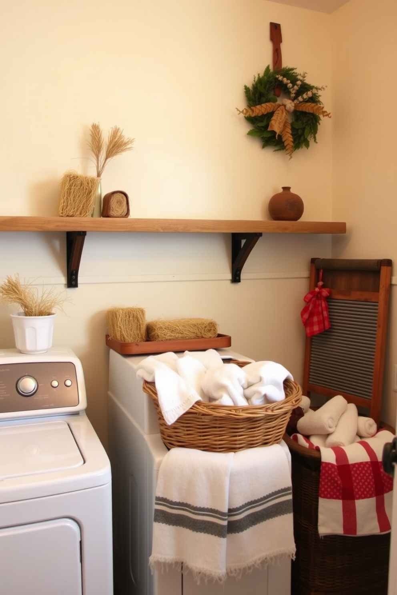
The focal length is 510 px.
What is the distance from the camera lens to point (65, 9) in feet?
6.75

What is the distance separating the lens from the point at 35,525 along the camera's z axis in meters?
1.26

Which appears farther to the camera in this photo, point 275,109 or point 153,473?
point 275,109

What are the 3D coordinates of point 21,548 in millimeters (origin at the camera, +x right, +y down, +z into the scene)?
(-431, 608, 1239)

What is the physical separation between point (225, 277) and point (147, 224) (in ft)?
1.85

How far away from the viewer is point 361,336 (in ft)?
7.42

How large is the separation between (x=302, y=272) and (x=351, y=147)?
640 millimetres

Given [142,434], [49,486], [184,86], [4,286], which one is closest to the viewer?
[49,486]

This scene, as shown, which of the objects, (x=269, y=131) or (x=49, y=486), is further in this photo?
(x=269, y=131)

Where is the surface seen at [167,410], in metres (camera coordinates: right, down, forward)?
(-0.09, 0.31, 1.41)

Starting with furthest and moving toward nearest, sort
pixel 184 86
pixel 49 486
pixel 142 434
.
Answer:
pixel 184 86 → pixel 142 434 → pixel 49 486

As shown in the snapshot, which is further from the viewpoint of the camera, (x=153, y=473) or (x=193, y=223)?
(x=193, y=223)

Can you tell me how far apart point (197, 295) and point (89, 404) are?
681mm

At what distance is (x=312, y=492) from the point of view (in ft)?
5.73

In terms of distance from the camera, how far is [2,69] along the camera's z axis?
77.7 inches

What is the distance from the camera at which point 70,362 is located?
1805 mm

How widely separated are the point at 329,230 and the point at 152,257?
83 cm

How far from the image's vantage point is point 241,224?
7.13 feet

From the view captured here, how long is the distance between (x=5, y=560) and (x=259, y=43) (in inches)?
90.7

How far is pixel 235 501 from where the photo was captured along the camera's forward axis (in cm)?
141

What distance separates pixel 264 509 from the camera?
146 centimetres

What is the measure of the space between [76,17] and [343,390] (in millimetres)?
1964

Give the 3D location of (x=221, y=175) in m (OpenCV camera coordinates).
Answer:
(0.10, -0.57, 2.37)
